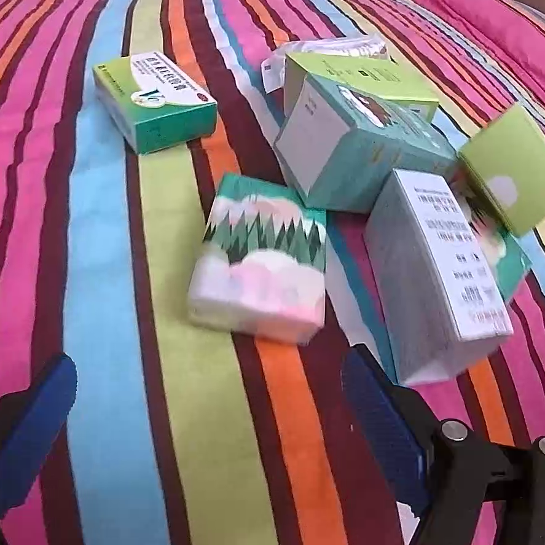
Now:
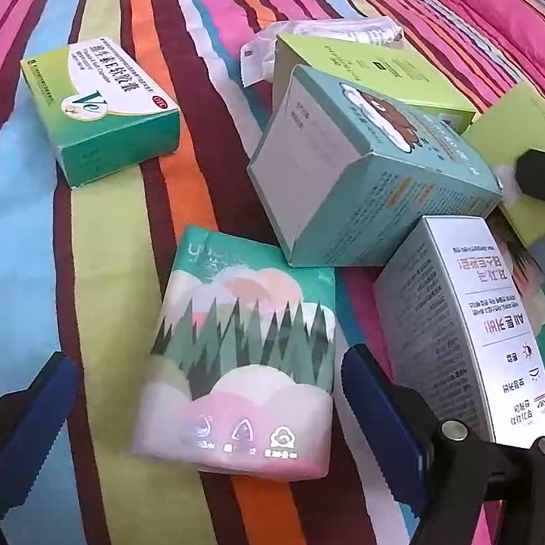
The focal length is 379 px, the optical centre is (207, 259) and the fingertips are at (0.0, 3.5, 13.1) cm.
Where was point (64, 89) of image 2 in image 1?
[131, 86]
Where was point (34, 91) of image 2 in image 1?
[107, 87]
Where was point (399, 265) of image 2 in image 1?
[381, 205]
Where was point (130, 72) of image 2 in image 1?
[179, 77]
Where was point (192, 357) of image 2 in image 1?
[229, 242]
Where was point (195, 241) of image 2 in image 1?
[230, 180]
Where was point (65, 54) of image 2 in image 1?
[127, 62]
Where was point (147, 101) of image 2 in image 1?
[193, 97]
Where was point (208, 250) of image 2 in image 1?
[239, 185]
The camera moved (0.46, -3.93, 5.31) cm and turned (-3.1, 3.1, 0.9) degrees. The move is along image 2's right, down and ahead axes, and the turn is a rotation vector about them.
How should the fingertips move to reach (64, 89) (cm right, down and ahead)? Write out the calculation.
In image 1: (131, 86)
Lens distortion: too large to triangulate
Depth by eye ≈ 14.4 cm
Right of the camera ≈ -6.2 cm
Down from the camera ≈ -7.4 cm
Offset = (right, down, depth) - fingertips = (-6.2, -7.4, 14.4) - (0.0, 3.5, 13.1) = (-6.2, -10.9, 1.3) cm
Between the fingers? no
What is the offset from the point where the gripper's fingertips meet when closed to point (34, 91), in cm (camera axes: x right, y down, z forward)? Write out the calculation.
In image 1: (107, 87)
Lens distortion: too large to triangulate
Depth by eye ≈ 14.3 cm
Right of the camera ≈ -7.6 cm
Down from the camera ≈ -7.5 cm
Offset = (right, down, depth) - fingertips = (-7.6, -7.5, 14.3) - (0.0, 3.5, 13.1) = (-7.6, -11.0, 1.2) cm
Between the fingers? no
